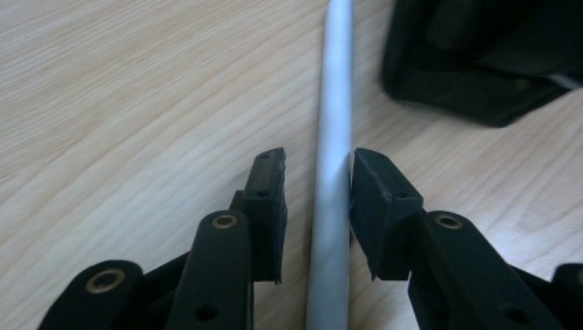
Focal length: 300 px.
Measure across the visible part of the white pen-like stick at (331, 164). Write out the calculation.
Physical span ≈ 1.0 cm
Opposite edges: (316, 164), (348, 165)
Apparent span = √((348 - 316)² + (165 - 164)²) = 32 px
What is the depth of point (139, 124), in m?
0.13
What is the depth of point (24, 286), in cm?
10.7
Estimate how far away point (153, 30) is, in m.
0.15
